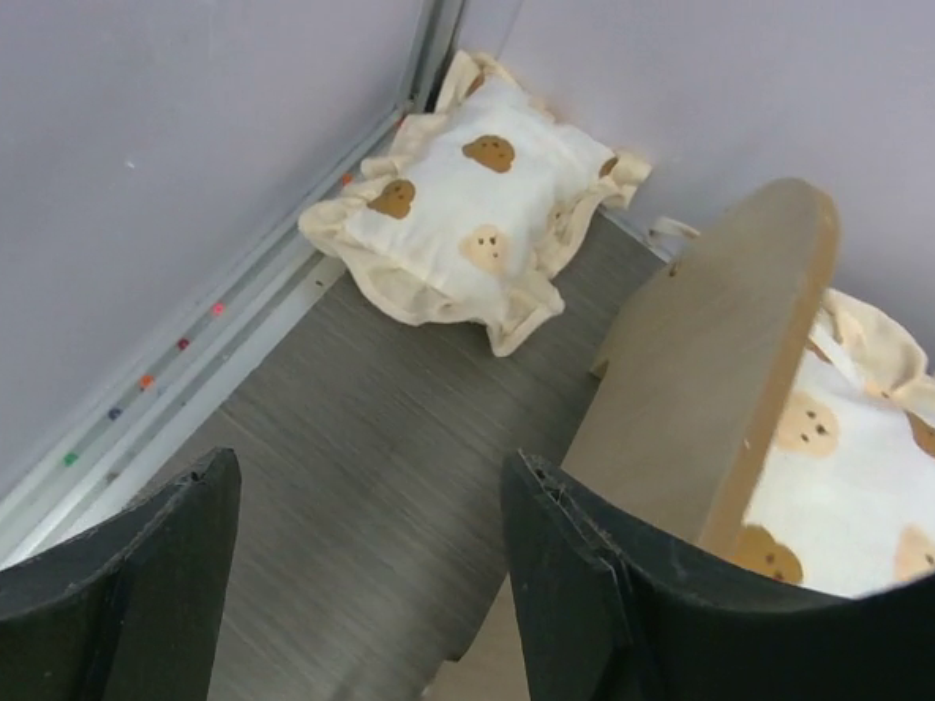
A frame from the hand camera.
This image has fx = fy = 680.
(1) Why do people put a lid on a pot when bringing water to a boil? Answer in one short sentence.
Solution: A lid keeps heat in, so the water boils sooner.
(2) Given the gripper's current pointing direction, how far ahead of the fingertips is the small bear-print pillow @ (466, 196)?
Solution: 0.340 meters
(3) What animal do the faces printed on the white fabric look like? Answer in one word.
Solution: Bears
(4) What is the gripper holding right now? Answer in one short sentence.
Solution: The gripper isn't holding anything.
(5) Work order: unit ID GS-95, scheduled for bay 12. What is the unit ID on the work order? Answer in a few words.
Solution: GS-95
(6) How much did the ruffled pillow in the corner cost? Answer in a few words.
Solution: Can't tell from the photo.
